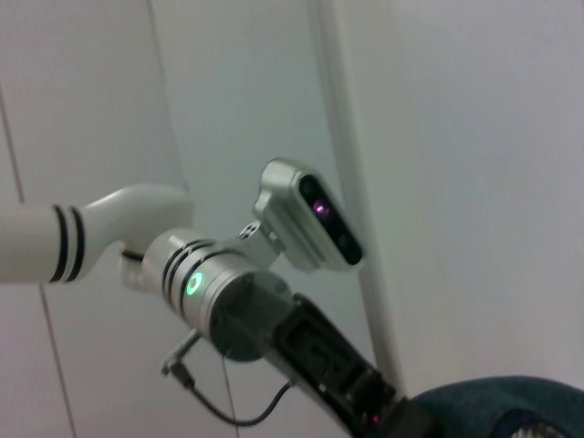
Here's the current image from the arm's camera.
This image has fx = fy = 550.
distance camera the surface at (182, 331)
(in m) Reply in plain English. Relative to the camera, the surface at (182, 331) sits at a depth of 1.40 meters.
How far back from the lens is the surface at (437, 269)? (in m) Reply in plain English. The camera is separated from the surface at (437, 269) by 0.83 meters.
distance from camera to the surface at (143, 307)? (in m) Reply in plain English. The z-distance from the camera to the surface at (143, 307) is 1.39 meters.
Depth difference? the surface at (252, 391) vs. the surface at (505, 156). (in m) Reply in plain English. Relative to the surface at (505, 156), the surface at (252, 391) is further back by 0.80 meters.
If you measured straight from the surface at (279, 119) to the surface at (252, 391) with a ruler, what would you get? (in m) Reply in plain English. The Euclidean distance from the surface at (279, 119) to the surface at (252, 391) measures 0.69 meters.
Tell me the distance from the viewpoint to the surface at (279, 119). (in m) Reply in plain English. The surface at (279, 119) lies at roughly 1.27 meters from the camera.
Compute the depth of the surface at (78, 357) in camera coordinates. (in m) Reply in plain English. Relative to the camera, the surface at (78, 357) sits at a depth of 1.37 meters.
